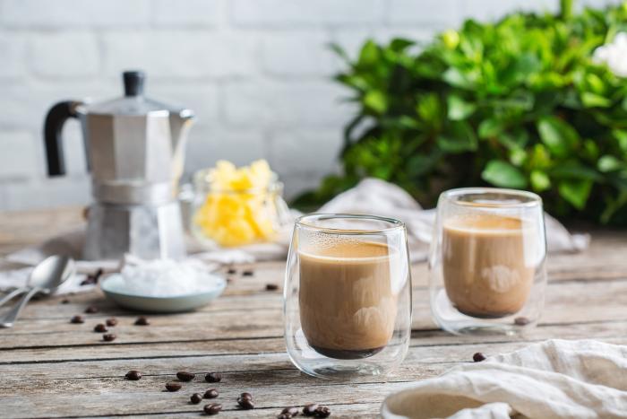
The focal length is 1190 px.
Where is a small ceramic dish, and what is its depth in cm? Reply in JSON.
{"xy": [160, 301], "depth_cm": 91.5}
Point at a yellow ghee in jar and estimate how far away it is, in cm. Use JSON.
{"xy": [238, 205], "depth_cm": 115.7}
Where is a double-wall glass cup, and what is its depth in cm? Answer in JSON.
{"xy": [347, 295], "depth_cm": 76.7}
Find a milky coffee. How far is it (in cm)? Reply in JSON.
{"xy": [347, 298], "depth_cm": 76.8}
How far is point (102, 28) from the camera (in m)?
1.486
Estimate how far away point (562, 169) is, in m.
1.204
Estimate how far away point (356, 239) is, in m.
0.761
